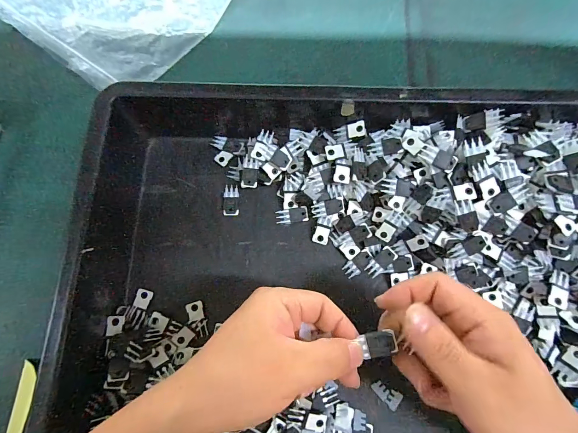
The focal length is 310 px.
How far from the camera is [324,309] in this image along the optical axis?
22.2 cm

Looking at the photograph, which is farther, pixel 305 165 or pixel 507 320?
pixel 305 165

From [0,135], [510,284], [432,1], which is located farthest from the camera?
[432,1]

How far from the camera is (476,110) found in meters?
0.296

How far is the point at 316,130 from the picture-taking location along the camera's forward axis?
12.98 inches

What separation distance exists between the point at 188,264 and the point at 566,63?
0.470 metres

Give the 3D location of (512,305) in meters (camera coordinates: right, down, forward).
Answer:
(0.211, 0.084, 0.294)

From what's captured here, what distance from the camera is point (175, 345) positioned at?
0.946 ft

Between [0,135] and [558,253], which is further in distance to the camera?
[0,135]

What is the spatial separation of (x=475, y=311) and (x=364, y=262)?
5.05 inches

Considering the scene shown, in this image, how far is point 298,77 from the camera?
1.264 feet

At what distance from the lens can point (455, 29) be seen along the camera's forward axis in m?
0.399

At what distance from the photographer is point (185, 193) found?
339mm

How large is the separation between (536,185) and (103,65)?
47.9cm

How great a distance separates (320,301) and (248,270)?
11.5 cm

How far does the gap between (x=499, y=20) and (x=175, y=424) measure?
540 mm

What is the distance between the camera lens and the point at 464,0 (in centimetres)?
41.4

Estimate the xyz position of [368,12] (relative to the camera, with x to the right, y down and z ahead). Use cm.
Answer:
(10.6, -27.0, 41.3)

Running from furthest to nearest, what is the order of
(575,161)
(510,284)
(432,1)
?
1. (432,1)
2. (510,284)
3. (575,161)

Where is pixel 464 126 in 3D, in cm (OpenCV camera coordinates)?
(17.0, -8.8, 30.2)

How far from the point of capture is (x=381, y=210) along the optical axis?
0.319 m

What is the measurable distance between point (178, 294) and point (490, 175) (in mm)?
310

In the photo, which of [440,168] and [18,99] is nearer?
[440,168]
